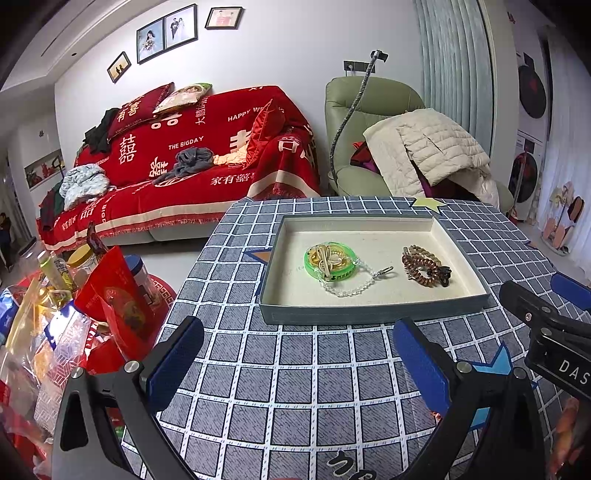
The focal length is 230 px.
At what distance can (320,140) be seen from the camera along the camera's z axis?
162.6 centimetres

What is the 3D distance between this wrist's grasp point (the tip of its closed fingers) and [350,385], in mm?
120

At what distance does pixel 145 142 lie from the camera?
1400 millimetres

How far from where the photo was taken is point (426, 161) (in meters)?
0.646

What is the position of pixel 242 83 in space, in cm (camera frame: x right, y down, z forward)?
(-44.6, -135.5, 141.8)

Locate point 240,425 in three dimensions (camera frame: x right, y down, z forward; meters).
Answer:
(-0.052, 0.157, 0.158)

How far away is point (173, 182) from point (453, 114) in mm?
1838

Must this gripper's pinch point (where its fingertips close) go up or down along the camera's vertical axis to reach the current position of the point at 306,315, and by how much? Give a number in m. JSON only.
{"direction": "down", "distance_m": 0.033}

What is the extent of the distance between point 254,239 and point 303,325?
0.205m

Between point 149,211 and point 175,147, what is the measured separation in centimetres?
66.1

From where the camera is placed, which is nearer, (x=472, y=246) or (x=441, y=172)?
(x=472, y=246)

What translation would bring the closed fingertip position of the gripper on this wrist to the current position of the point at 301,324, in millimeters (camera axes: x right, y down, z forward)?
(4, 47, 120)

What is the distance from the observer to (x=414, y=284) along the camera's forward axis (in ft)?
0.936

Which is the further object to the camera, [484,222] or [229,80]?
[229,80]

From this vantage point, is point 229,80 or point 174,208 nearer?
point 174,208

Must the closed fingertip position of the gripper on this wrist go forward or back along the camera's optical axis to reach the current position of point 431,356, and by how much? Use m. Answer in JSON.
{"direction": "back", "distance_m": 0.061}

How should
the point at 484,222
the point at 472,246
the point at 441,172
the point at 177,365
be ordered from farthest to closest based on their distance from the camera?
the point at 441,172, the point at 484,222, the point at 472,246, the point at 177,365

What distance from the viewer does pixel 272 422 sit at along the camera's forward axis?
16.2 cm

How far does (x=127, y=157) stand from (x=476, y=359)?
7.541 ft

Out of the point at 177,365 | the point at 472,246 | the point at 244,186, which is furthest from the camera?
the point at 244,186

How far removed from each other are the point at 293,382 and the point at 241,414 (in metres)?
0.060

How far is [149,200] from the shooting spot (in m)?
1.089

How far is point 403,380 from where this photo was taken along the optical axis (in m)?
0.183

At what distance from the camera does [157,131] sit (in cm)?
137.7

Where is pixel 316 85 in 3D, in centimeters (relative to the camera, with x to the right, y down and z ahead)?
(14.3, -129.2, 141.7)

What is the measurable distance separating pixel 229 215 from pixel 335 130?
0.968m

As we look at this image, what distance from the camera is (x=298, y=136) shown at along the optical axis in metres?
1.209
